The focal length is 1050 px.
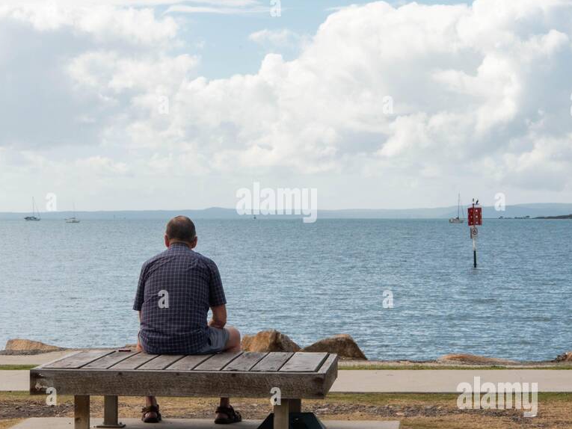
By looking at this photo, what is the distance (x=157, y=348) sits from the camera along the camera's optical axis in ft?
28.7

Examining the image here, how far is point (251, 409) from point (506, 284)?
61439 mm

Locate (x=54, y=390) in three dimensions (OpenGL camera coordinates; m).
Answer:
(-1.80, -1.37, -8.11)

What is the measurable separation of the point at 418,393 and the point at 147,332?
394cm

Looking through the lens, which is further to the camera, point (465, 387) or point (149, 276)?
point (465, 387)

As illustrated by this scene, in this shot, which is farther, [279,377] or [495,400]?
[495,400]

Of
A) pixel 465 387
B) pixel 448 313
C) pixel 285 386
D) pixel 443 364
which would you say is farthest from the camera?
pixel 448 313

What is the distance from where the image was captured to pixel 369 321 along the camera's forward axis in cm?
4441

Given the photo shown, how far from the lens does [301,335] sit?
39915 mm

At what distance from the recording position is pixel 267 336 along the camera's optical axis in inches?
706

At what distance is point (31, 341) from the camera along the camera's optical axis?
23.0 metres

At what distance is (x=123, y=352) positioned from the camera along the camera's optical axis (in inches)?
357

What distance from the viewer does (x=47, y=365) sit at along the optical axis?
8.17 metres

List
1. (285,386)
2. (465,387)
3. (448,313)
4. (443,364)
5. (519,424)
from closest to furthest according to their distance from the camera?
(285,386) → (519,424) → (465,387) → (443,364) → (448,313)

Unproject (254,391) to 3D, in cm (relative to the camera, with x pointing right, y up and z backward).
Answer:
(-24, -134, -789)

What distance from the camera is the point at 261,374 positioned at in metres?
7.85

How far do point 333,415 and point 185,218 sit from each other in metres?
2.85

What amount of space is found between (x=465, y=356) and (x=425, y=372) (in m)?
7.63

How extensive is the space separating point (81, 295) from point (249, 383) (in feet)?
180

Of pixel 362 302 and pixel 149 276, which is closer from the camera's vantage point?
pixel 149 276

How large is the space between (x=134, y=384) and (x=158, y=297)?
87cm

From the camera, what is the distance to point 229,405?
962 centimetres

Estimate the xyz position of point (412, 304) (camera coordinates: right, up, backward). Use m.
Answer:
(6.59, -4.70, -54.63)
